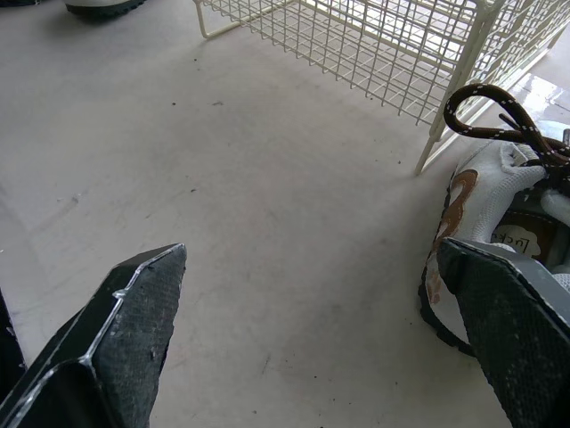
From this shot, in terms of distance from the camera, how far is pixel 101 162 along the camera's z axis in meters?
0.247

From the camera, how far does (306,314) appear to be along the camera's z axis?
184mm

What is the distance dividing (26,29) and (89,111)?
0.166 meters

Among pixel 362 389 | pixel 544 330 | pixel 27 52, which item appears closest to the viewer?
pixel 544 330

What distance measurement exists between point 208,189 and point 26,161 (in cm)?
13.9

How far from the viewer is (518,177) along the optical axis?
0.496 ft

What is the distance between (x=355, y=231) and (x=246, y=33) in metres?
0.238

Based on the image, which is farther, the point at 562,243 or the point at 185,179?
the point at 185,179

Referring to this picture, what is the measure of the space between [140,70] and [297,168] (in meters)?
0.181

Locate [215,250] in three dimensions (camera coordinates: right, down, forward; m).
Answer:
(-0.040, 0.020, 0.207)

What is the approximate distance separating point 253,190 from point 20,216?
153 millimetres

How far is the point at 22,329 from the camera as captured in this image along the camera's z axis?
0.599ft

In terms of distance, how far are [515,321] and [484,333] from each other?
1.2 cm

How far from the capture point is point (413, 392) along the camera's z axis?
15.9 centimetres

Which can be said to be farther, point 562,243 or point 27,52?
point 27,52

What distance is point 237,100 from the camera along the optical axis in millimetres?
282

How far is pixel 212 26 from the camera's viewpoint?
0.344 metres

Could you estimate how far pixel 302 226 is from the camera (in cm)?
21.4

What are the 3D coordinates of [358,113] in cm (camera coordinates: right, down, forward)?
(5.8, -7.9, 26.8)

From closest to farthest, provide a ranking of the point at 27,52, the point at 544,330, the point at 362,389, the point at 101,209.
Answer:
the point at 544,330 → the point at 362,389 → the point at 101,209 → the point at 27,52

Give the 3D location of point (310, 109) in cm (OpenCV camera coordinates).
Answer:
(2.1, -8.4, 27.3)

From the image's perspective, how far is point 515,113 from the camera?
0.138 m

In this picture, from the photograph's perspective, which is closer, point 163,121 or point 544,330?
point 544,330
